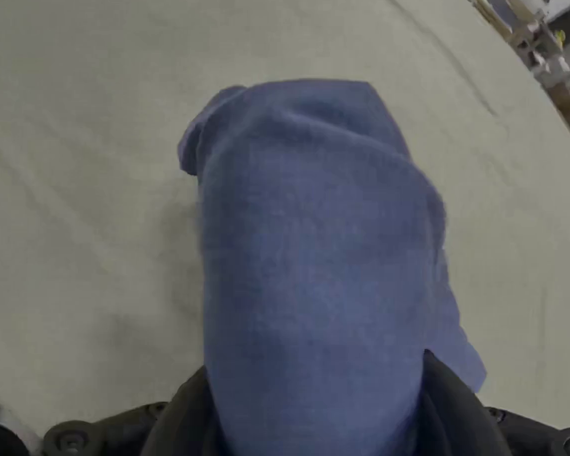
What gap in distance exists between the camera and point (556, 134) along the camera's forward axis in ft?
2.022

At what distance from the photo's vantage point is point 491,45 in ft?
1.861

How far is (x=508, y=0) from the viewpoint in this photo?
4.260 ft

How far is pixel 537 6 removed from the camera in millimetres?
1208

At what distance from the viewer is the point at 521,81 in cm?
58.9

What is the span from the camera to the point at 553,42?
1500 mm

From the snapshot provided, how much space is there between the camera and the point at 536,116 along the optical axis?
53.0 centimetres

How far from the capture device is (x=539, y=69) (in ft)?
5.808

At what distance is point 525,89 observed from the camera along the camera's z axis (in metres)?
0.579

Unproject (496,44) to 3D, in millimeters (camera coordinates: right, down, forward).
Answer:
(671, -612, 617)

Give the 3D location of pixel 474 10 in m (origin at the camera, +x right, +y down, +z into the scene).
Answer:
(0.678, -0.836, 0.688)

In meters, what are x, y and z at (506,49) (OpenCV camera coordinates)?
(0.788, -0.669, 0.681)
